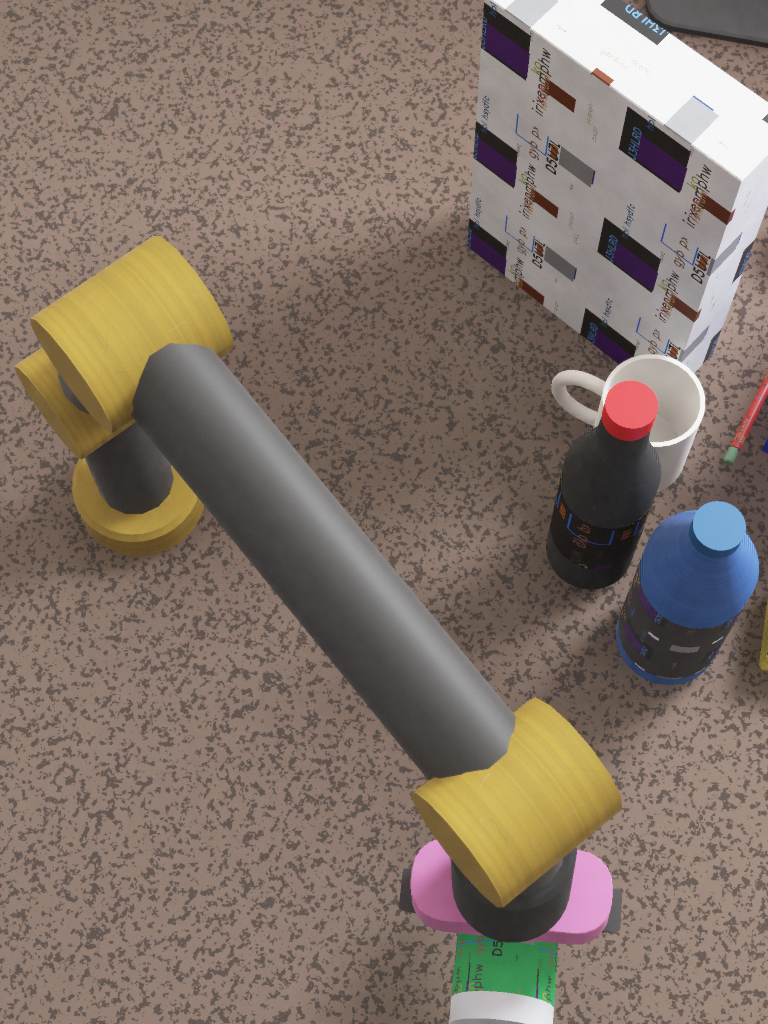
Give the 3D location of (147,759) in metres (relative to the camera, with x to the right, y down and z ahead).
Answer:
(-0.156, 0.163, 1.118)

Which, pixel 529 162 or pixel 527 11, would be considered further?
pixel 529 162

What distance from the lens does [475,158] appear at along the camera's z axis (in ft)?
3.775

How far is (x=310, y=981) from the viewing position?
1.064 meters

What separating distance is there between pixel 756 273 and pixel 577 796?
60.0 cm

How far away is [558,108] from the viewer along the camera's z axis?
1.028 m

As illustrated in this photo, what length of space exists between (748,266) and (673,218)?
0.805 ft

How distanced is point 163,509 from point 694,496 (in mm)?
368

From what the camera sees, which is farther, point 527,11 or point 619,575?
point 619,575

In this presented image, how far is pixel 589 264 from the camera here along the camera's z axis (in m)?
1.144

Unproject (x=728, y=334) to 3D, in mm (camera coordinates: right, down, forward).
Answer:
(251, -129, 1232)

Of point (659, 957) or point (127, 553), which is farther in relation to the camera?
point (127, 553)

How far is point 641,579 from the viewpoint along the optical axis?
1.027 metres

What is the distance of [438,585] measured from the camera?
3.811 ft

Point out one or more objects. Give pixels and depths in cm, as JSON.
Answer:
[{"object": "bottle", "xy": [606, 491], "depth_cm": 101.7}]

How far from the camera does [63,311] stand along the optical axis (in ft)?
2.622

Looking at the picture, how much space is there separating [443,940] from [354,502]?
0.306 meters

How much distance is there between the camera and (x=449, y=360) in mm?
1226
